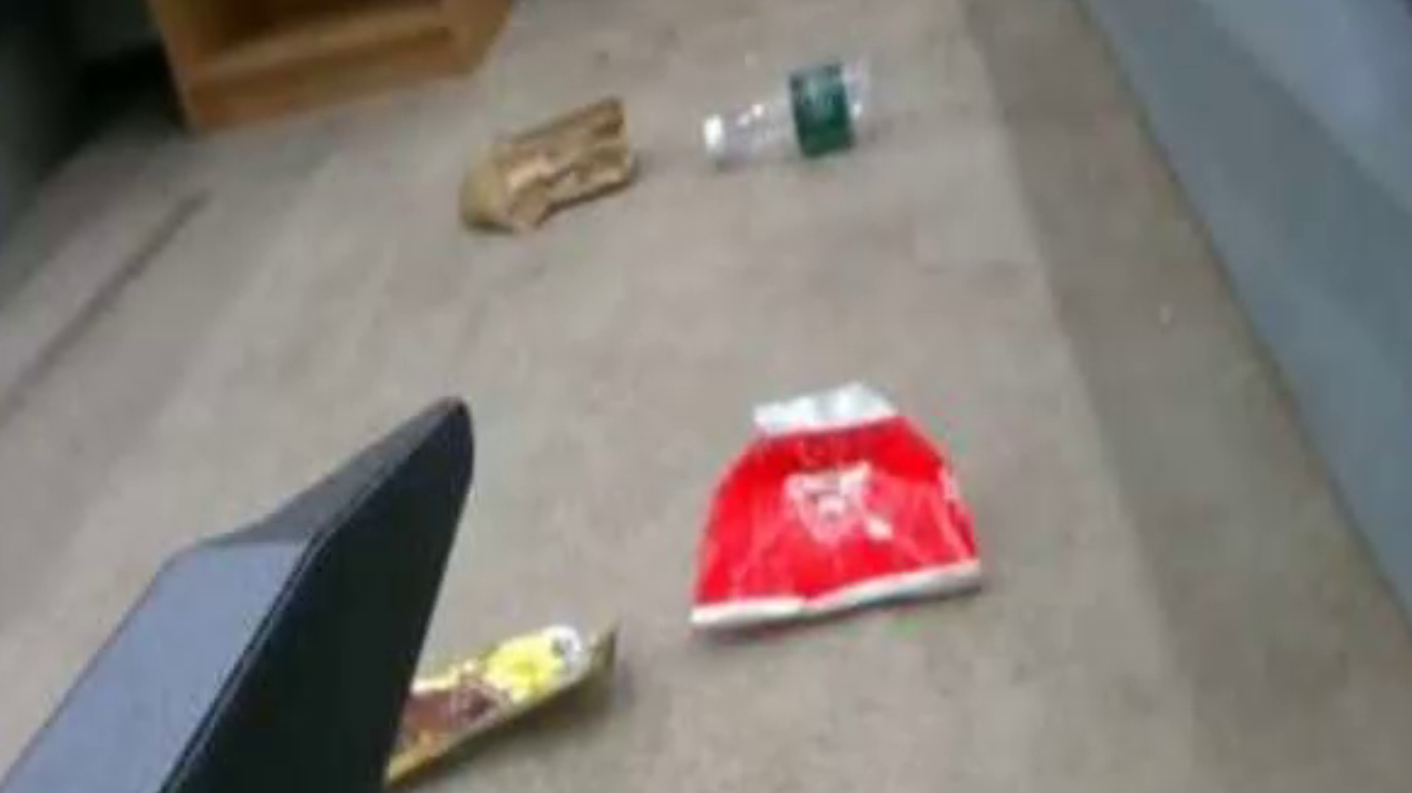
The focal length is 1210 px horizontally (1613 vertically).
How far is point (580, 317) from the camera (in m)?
1.037
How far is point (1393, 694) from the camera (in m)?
0.575
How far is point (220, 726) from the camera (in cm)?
7.3
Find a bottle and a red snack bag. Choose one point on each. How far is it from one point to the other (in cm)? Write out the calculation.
Bottle: at (821, 113), depth: about 118.9 cm
Red snack bag: at (836, 514), depth: about 70.0 cm
Offset in the image plane: about 22.3 cm
Depth offset = 118.9 - 70.0 = 48.9 cm
Total distance = sqrt(offset in the image plane^2 + depth offset^2) = sqrt(22.3^2 + 48.9^2) = 53.7 cm
